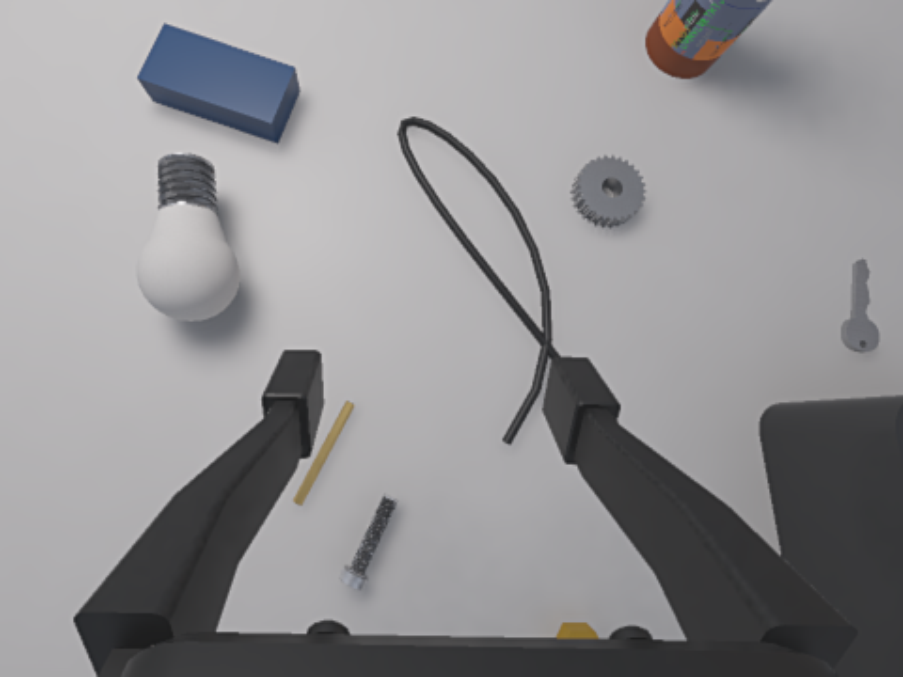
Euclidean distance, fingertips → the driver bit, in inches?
4.7 inches.

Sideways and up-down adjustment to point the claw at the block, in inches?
About 4.0 inches left and 2.9 inches up.

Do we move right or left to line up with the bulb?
Left, that's it.

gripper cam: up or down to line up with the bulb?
That's a move up.

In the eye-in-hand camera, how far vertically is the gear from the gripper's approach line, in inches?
Around 1.1 inches up, I think.

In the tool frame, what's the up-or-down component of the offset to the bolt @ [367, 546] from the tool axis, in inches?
4.4 inches down relative to the gripper axis.

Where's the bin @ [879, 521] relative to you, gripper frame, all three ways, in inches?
It needs 7.0 inches right, 3.2 inches down and 1.1 inches forward.

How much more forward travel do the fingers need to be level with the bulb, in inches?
Still 3.6 inches.

